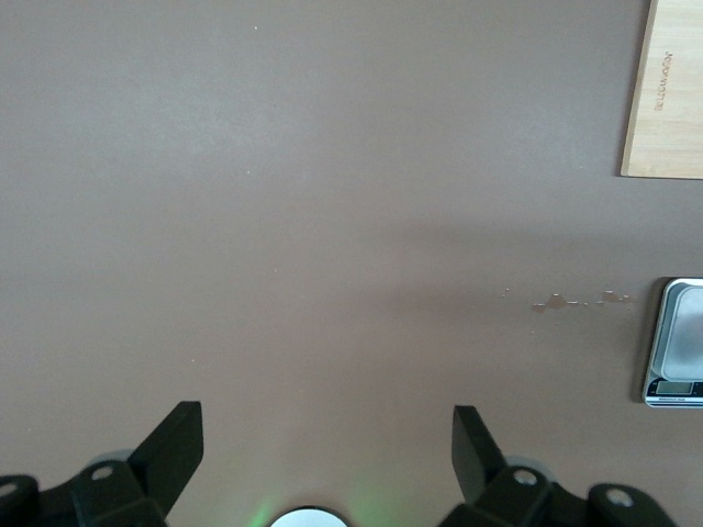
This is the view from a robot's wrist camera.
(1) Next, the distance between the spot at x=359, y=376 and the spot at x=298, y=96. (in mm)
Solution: About 402 mm apart.
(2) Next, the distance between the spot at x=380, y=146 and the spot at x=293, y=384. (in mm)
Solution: About 366 mm apart.
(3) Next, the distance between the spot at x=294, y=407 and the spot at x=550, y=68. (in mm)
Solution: About 594 mm apart.
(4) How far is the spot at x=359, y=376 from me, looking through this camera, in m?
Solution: Roughly 0.638 m from the viewpoint.
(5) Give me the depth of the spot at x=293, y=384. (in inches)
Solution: I'd say 25.1 in.
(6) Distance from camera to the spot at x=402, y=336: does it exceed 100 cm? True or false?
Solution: False
